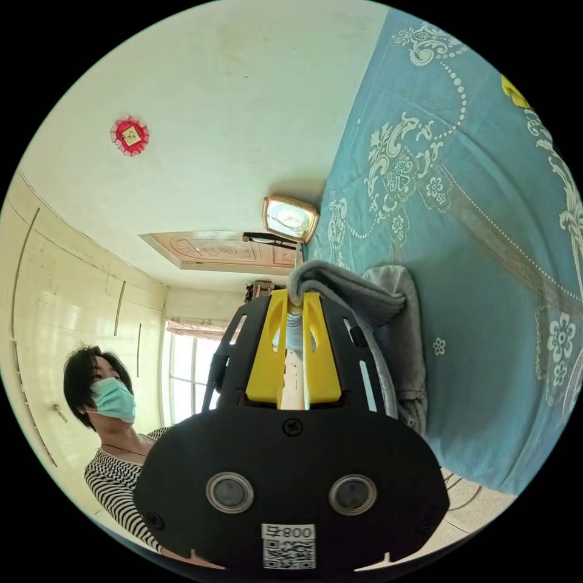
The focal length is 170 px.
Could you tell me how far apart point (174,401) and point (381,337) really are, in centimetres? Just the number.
424.1

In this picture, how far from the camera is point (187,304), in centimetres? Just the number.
279.7

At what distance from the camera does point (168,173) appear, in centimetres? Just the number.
60.7

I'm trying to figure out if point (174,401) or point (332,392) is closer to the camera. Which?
point (332,392)

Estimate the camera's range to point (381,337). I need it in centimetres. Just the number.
25.0

